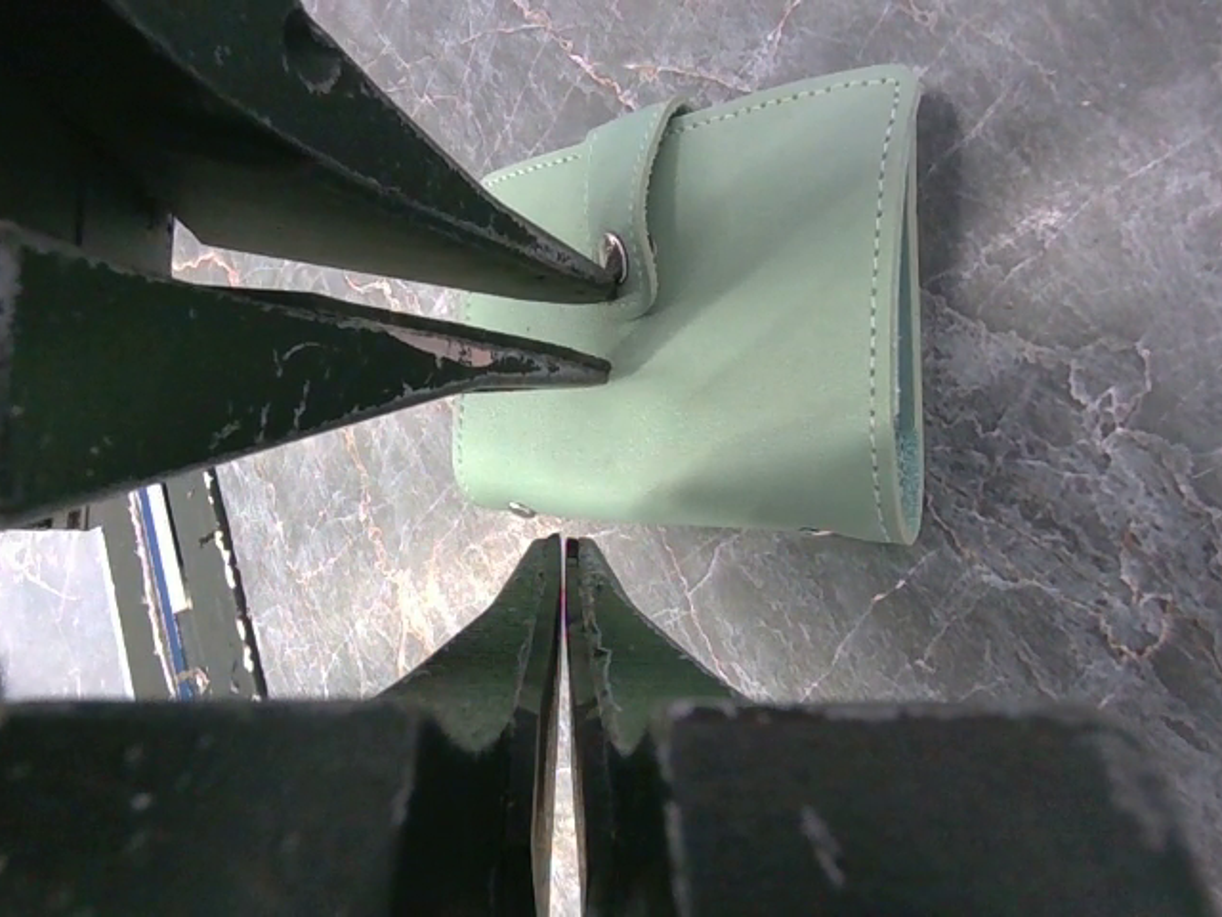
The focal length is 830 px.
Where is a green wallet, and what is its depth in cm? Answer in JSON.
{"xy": [751, 421], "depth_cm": 14.2}
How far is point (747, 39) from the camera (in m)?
0.16
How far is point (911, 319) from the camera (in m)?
0.13
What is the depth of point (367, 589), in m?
0.25
